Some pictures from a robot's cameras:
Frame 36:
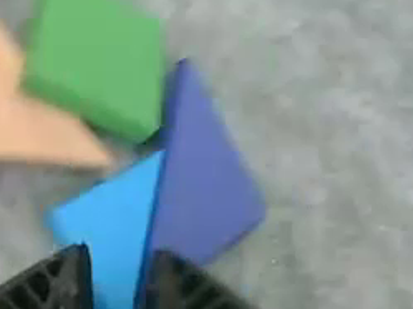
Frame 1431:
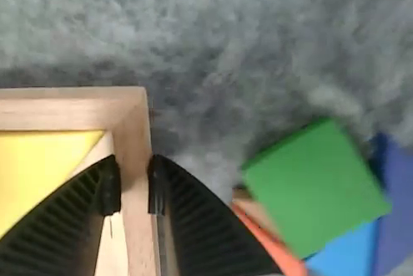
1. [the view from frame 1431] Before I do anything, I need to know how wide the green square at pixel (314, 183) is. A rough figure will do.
Around 34 mm
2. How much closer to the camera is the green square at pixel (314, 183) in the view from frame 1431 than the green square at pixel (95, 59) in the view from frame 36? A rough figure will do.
61 mm
